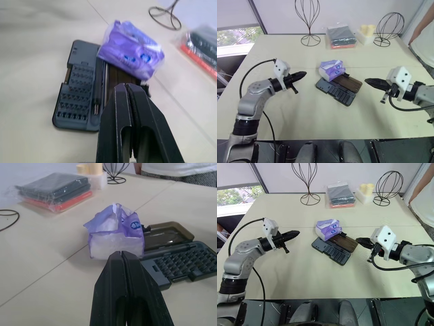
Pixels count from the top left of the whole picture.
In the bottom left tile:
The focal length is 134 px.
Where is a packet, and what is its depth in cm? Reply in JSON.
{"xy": [115, 234], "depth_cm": 21.7}
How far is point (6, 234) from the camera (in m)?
0.358
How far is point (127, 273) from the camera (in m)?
0.068
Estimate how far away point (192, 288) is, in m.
0.214
